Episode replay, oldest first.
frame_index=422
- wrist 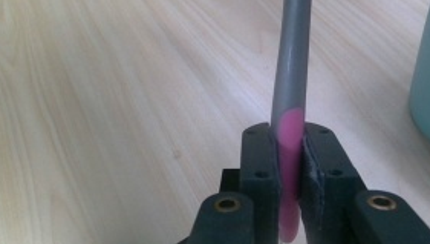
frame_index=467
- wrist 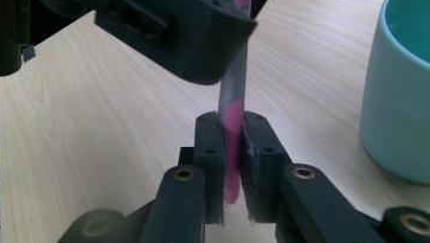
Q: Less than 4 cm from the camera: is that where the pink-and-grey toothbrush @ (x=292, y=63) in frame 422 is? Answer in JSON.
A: {"value": false}
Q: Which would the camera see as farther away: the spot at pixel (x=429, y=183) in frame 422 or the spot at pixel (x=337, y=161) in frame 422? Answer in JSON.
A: {"value": "spot at pixel (x=429, y=183) in frame 422"}
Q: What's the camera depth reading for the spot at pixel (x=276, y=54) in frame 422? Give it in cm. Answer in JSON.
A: {"value_cm": 23.6}
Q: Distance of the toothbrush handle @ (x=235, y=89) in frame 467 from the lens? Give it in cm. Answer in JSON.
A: {"value_cm": 7.9}
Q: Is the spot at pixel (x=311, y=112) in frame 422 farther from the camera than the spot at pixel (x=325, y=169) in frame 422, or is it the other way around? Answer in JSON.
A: {"value": "spot at pixel (x=311, y=112) in frame 422"}
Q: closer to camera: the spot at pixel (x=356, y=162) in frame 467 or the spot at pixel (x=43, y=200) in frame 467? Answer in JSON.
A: {"value": "spot at pixel (x=356, y=162) in frame 467"}
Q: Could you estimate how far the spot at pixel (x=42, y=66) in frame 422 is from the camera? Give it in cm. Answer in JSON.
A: {"value_cm": 29.3}
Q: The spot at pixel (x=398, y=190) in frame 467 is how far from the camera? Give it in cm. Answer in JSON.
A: {"value_cm": 17.0}
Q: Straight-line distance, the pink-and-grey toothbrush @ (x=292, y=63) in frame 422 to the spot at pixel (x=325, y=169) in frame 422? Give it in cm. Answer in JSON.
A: {"value_cm": 2.6}
